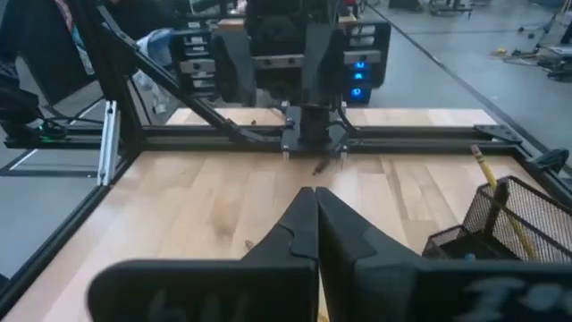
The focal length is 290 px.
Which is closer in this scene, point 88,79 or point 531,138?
point 531,138

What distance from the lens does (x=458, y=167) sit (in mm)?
507

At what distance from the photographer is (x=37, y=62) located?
264.7 cm

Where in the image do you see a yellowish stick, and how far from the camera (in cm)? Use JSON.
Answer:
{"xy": [487, 174], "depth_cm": 31.8}

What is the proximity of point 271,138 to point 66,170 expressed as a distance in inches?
82.87

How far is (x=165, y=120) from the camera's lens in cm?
67.8

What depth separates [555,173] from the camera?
459 millimetres

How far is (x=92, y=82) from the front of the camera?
3228mm

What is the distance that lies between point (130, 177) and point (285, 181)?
28.1 centimetres

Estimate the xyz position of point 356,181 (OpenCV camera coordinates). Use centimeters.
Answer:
(11.9, 3.6, 49.1)

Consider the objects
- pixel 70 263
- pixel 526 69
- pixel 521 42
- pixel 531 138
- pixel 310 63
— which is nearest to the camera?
pixel 310 63

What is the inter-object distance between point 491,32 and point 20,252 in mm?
5680

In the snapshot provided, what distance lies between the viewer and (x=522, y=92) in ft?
8.798

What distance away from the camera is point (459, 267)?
36 mm

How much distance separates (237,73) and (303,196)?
0.527ft

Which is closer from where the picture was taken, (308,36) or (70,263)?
(308,36)

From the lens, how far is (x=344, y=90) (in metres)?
0.266

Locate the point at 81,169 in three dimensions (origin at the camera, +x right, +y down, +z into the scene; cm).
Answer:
(-143.5, 7.1, 203.0)
